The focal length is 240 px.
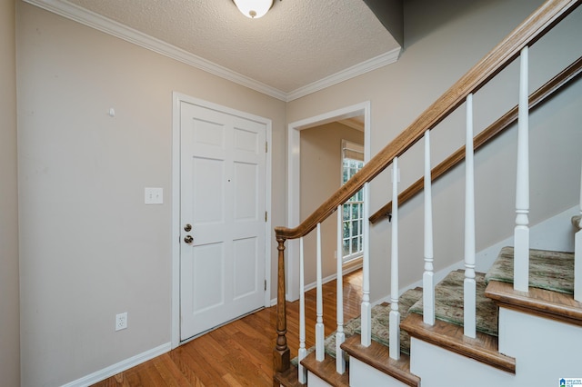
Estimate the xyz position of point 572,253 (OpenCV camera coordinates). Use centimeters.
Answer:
(135, 29, 116)

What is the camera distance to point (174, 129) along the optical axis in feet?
6.32

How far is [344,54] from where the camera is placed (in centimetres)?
199

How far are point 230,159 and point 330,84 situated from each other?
124cm

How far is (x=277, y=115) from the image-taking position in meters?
2.73

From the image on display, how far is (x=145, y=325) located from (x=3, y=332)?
0.79 metres

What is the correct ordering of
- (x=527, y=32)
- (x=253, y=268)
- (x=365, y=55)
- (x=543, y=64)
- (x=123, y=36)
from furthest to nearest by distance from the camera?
(x=253, y=268), (x=365, y=55), (x=123, y=36), (x=543, y=64), (x=527, y=32)

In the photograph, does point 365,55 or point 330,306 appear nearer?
point 365,55

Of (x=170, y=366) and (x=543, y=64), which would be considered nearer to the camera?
(x=543, y=64)

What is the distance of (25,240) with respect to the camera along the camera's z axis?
1353mm

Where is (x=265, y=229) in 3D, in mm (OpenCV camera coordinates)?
(-280, 388, 2605)

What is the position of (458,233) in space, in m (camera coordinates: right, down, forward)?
(1.15, 0.27, 1.66)

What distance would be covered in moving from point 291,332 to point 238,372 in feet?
2.01

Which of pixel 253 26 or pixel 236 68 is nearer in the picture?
pixel 253 26

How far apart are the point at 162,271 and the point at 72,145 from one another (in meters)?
1.04

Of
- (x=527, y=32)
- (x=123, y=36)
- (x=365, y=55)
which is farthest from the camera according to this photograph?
(x=365, y=55)

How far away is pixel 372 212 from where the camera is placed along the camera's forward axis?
2131 mm

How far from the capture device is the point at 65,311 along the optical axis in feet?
4.86

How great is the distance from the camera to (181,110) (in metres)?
1.97

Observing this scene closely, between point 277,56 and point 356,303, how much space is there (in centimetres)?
259

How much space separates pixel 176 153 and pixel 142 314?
1.24m

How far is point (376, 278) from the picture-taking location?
205cm

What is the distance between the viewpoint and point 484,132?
4.98ft
